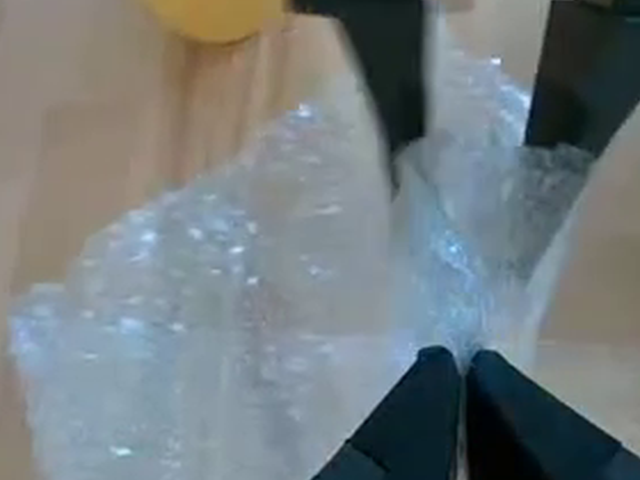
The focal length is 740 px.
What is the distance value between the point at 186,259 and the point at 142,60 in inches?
3.51

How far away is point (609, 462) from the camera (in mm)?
67

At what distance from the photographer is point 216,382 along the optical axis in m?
0.28

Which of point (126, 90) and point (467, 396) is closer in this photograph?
point (467, 396)

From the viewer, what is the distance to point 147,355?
0.937ft

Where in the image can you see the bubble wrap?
(456, 321)

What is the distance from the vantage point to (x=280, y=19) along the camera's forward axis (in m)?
0.32

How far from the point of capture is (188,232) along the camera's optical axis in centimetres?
29.8

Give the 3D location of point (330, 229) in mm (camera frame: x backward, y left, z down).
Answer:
(-289, -5, -4)

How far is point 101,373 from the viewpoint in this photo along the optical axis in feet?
0.94

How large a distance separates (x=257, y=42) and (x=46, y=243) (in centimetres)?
11.7

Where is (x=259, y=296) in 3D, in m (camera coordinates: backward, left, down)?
(-0.288, 0.022, 0.022)

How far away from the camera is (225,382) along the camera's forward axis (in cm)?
28.0

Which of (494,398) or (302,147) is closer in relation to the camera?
(494,398)

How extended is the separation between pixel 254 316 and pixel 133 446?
0.06 metres

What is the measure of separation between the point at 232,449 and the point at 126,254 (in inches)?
3.37

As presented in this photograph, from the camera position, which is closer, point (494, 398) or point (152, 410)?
point (494, 398)

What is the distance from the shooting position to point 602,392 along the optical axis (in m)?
0.27
